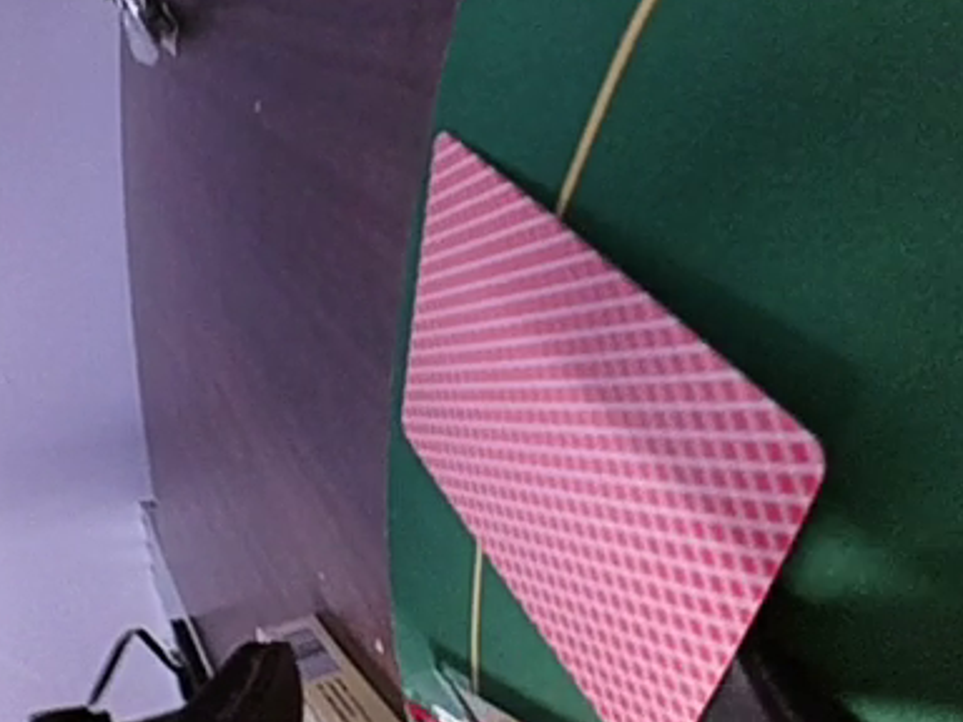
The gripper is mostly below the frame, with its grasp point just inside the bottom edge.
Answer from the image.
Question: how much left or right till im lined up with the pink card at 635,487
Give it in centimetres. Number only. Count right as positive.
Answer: +1.7

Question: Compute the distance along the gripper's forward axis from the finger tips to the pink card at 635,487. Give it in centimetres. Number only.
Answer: 2.2

